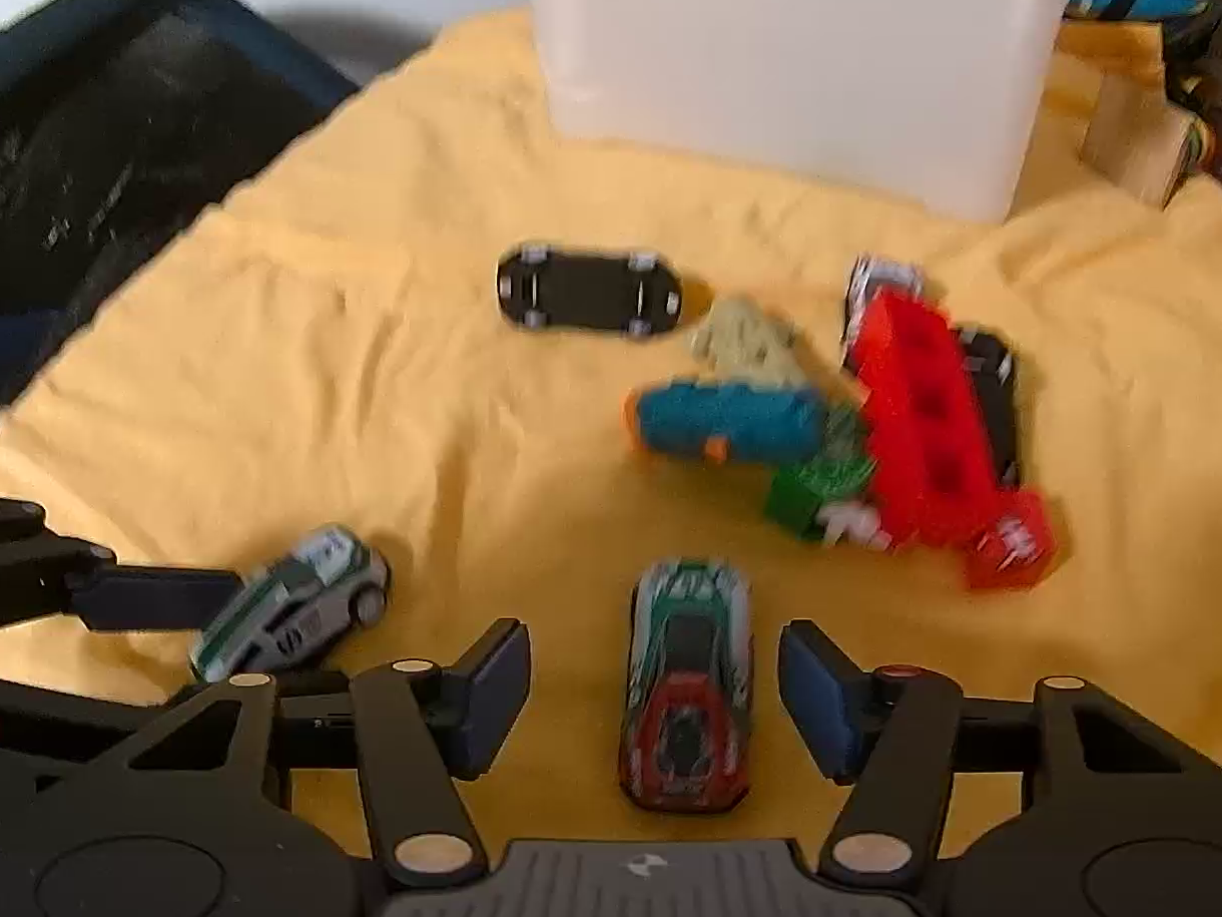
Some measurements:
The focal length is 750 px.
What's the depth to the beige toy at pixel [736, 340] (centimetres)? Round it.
23 centimetres
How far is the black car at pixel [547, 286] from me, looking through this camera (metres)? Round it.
0.25 metres
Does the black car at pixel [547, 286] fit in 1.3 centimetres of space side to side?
no
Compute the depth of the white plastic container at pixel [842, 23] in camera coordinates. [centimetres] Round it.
26 centimetres
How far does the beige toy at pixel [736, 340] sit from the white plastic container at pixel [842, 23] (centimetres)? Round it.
15 centimetres
